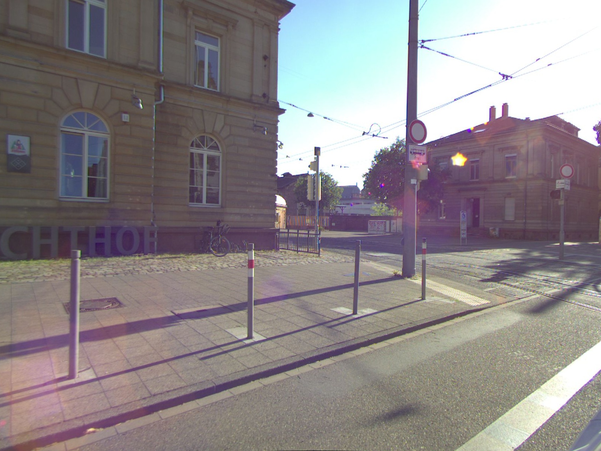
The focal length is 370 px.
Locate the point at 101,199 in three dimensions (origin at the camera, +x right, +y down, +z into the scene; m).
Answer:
(-6.35, -0.80, 12.23)

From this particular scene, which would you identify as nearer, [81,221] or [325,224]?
[81,221]

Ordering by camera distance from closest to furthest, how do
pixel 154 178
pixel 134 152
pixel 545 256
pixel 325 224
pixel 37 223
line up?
pixel 37 223 < pixel 134 152 < pixel 154 178 < pixel 545 256 < pixel 325 224

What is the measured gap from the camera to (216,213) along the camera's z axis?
48.1 feet

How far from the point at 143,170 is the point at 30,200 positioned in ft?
10.4

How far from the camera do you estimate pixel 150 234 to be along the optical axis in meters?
12.8

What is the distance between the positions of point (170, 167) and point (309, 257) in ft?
19.4

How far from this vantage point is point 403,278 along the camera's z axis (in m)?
8.93

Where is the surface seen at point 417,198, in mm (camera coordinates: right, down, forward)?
(10972, -2399, 34338)

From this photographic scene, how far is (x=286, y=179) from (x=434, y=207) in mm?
46230

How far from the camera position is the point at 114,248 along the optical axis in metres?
12.1

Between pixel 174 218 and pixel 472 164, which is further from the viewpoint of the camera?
pixel 472 164

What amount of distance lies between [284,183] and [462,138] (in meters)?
41.9

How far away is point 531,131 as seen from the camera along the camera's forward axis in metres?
32.5

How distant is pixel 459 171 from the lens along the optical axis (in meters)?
38.2

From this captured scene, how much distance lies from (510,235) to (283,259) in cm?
2940

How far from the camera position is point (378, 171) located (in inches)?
1369

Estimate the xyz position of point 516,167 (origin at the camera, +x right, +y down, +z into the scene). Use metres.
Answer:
(20.11, -5.22, 33.88)

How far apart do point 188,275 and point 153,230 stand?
191 inches

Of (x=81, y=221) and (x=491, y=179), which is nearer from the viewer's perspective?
(x=81, y=221)

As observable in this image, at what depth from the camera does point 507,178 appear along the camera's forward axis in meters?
34.0

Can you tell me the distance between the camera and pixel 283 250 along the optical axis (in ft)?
52.3

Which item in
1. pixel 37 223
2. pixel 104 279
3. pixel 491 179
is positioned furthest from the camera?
pixel 491 179
